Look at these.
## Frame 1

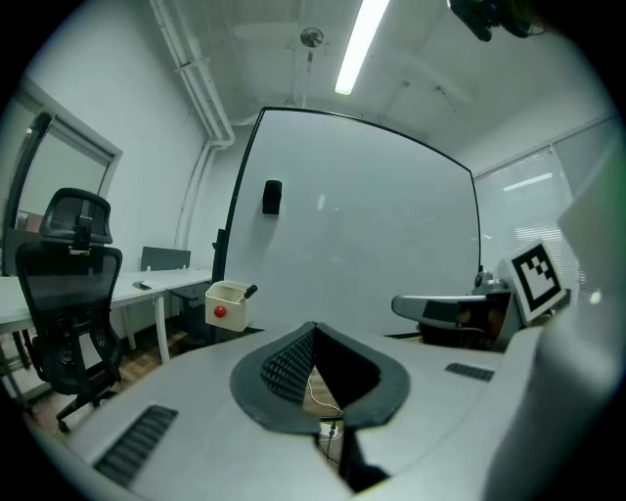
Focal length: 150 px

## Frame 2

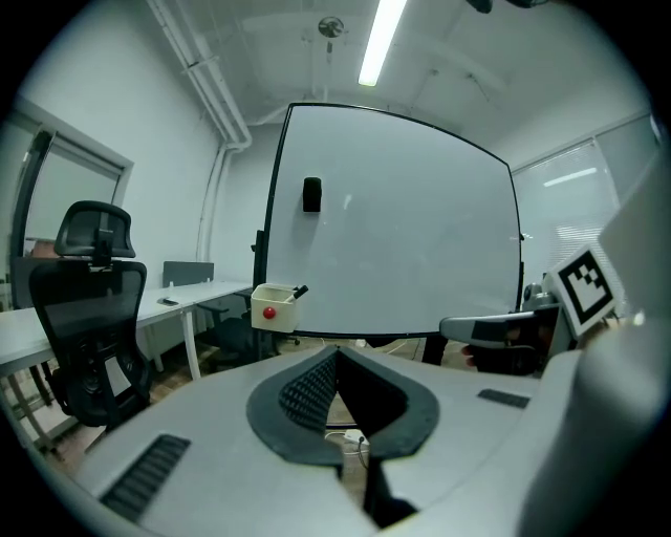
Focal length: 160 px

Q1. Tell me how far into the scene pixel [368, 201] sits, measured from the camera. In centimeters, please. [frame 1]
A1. Close to 48.9 centimeters.

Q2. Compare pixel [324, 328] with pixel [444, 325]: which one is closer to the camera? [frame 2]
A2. Pretty sure it's pixel [444, 325].

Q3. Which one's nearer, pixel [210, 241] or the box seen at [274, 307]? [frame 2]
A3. The box seen at [274, 307], it seems.

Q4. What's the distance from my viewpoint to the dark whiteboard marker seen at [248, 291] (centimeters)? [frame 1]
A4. About 35.0 centimeters.

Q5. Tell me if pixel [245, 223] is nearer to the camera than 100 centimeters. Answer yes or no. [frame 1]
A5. yes

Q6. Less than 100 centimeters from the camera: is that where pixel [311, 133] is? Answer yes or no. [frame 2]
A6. yes

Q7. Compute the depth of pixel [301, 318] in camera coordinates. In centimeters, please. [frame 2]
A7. 48.3 centimeters from the camera.

